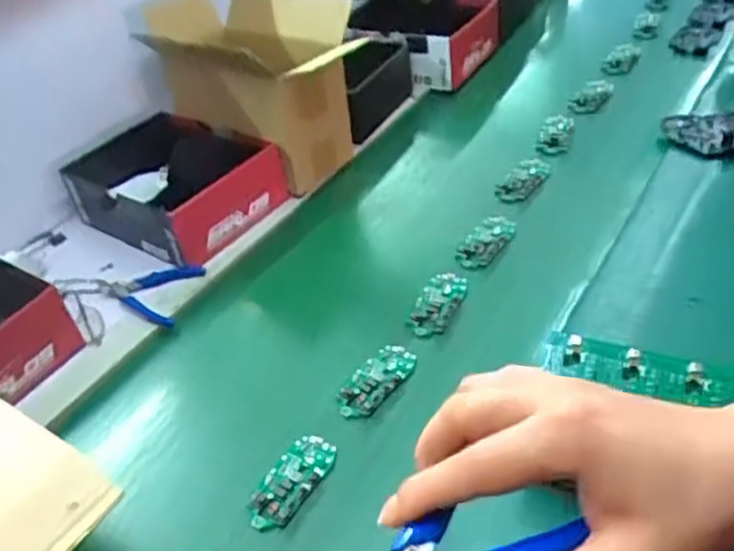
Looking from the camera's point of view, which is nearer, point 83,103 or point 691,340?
point 691,340

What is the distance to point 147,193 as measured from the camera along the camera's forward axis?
904mm

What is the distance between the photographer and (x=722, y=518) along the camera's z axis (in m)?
0.246

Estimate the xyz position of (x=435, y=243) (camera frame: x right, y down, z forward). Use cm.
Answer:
(9.2, -4.2, 95.4)

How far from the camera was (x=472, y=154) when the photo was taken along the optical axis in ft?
3.096

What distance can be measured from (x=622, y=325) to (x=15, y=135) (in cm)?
91.1

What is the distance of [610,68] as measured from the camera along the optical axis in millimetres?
1063

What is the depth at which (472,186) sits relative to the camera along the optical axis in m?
0.940

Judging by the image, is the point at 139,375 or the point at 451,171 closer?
the point at 139,375

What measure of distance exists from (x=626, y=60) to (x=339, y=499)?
813mm

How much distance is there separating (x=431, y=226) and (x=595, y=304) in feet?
0.841

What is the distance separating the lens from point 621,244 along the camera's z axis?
790mm

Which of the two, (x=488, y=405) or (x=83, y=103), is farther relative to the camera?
(x=83, y=103)

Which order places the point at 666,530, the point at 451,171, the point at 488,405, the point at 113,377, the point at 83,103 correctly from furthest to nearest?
the point at 83,103 → the point at 451,171 → the point at 113,377 → the point at 488,405 → the point at 666,530

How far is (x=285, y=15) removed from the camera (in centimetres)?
93.8

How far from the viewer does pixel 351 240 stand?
96.6 centimetres

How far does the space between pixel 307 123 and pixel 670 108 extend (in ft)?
2.380

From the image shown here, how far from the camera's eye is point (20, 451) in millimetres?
573

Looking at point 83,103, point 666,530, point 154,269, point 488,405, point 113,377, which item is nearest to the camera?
point 666,530

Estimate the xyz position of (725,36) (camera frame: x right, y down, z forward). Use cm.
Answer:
(60.5, -40.3, 120.1)

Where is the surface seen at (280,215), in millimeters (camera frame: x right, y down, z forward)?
(-109, -76, 899)

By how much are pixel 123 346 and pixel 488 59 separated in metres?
0.668

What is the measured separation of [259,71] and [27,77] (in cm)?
47.5
